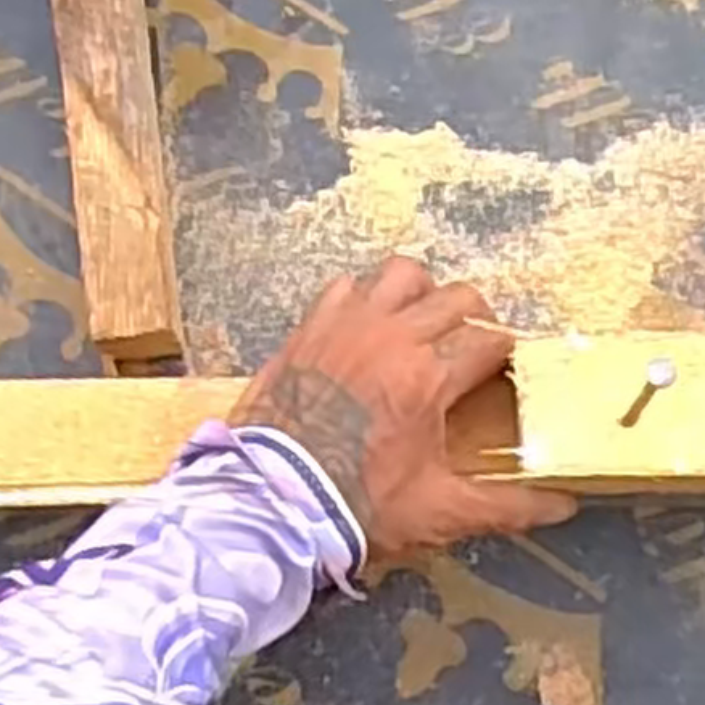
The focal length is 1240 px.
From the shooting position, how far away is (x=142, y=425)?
48.5cm

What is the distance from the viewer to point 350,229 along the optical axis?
0.671m

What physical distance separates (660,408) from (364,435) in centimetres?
10.4

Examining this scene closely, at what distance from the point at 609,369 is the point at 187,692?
183 millimetres

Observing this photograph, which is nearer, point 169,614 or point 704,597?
point 169,614

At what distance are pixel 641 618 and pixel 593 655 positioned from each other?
3.0cm

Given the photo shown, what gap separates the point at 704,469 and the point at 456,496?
0.282 ft

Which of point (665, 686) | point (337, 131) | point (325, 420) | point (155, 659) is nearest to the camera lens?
point (155, 659)

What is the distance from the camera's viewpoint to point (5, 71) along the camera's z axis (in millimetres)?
686

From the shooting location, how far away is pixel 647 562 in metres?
0.633

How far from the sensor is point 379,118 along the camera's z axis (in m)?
0.686

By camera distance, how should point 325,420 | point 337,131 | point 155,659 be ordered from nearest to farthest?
point 155,659 < point 325,420 < point 337,131

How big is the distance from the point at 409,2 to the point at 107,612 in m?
0.447

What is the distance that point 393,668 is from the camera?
2.032 ft

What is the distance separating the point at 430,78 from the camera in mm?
693

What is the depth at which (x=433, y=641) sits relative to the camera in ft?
2.045

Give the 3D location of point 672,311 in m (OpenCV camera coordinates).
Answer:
(0.168, -0.022, 0.666)

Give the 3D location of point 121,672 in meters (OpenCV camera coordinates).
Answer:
(-0.066, 0.091, 0.360)

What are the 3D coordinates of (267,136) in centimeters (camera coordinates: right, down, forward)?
(-4.7, -12.1, 68.3)

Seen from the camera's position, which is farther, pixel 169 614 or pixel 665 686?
pixel 665 686

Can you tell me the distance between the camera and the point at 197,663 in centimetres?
37.7

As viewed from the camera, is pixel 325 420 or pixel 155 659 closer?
pixel 155 659

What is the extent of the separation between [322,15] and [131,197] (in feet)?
0.565
